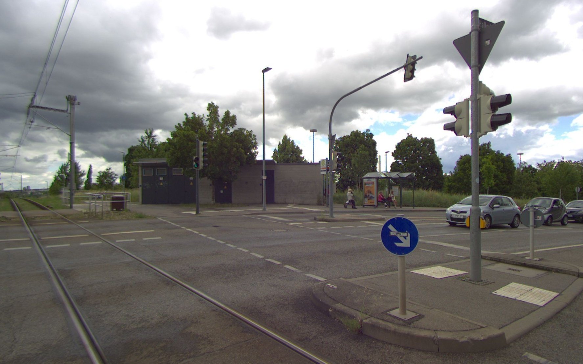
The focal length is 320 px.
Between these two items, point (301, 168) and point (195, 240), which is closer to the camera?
point (195, 240)

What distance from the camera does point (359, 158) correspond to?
113 feet

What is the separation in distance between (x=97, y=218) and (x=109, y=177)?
43.9m

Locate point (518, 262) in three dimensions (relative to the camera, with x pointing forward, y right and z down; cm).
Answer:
(652, 462, 159)

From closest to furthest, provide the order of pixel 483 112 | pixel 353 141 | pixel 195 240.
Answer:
pixel 483 112
pixel 195 240
pixel 353 141

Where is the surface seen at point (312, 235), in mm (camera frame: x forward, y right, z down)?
(10806, 716, 1713)

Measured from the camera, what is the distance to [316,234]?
10.9 m

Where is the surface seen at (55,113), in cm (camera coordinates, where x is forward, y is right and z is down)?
(2572, -1844, -518)

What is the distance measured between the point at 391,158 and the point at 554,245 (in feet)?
121

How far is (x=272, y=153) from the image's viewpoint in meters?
44.9

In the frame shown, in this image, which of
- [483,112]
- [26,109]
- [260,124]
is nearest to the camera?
[483,112]

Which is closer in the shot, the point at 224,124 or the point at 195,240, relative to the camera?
the point at 195,240

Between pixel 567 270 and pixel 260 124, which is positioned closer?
pixel 567 270

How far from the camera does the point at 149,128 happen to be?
1493 inches

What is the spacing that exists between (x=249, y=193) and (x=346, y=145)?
1917 centimetres

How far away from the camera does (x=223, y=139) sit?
22.5 meters

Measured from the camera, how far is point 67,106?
86.0 ft

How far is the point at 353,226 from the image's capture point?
516 inches

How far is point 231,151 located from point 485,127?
18944 millimetres

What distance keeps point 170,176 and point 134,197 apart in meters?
9.19

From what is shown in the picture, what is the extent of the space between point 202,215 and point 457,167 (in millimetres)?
42291

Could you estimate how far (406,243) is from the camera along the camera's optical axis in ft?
11.4

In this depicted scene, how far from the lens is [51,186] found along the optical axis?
77943 mm
